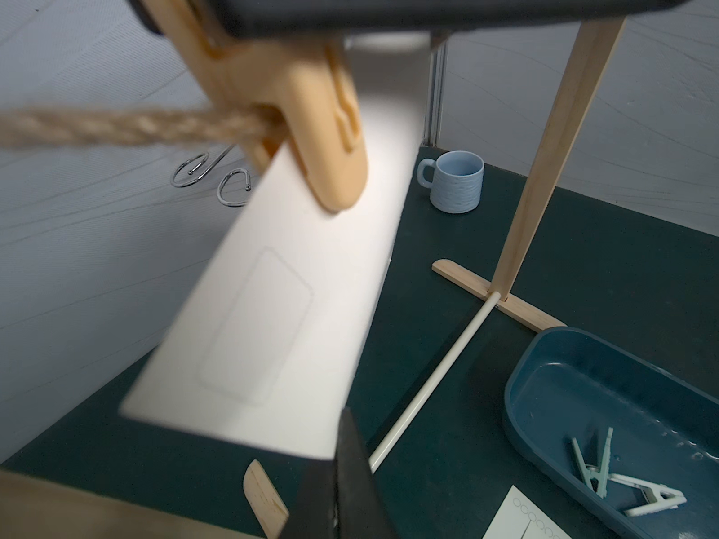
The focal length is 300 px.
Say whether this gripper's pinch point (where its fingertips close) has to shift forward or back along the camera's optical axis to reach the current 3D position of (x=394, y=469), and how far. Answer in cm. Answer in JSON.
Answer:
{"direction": "forward", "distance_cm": 28.0}

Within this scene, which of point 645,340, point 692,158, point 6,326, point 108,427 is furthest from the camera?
point 692,158

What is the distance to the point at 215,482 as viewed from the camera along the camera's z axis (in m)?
0.373

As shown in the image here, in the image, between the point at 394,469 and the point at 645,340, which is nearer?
the point at 394,469

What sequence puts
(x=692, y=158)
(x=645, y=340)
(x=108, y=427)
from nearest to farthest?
(x=108, y=427) < (x=645, y=340) < (x=692, y=158)

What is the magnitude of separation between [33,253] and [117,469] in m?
0.281

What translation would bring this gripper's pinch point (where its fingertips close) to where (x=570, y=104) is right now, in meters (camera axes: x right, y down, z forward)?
(0.196, -0.186, 0.186)

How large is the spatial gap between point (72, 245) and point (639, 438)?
69.9cm

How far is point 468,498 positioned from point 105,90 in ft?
1.914

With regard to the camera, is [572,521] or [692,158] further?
[692,158]

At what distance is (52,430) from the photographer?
41.3 cm

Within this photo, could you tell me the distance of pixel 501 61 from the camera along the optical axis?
0.675 metres

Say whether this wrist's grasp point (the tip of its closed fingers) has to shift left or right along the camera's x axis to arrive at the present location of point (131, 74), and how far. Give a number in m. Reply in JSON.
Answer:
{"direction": "left", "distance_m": 0.251}

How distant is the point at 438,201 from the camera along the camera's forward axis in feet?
2.146

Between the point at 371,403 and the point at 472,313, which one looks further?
the point at 472,313

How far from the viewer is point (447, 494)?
35.9 centimetres

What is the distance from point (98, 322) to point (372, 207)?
0.500 m

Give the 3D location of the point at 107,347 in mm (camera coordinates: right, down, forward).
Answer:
(-379, 110, 426)

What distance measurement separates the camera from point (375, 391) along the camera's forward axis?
0.434 m

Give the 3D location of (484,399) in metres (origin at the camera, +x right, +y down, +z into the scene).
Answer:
(0.163, 0.160, 0.420)

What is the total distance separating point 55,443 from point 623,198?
1.080 m

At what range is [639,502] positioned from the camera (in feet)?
1.126

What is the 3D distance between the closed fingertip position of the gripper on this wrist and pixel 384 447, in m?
0.322

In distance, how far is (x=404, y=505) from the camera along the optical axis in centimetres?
35.4

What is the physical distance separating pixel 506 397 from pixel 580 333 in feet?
0.422

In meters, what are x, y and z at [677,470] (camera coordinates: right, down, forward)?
(0.337, 0.201, 0.358)

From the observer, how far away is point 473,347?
0.465m
